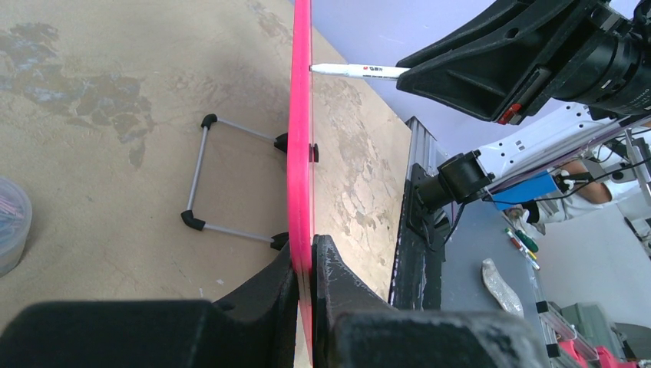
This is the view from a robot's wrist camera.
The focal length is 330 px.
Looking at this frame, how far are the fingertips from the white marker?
Approximately 15.1 cm
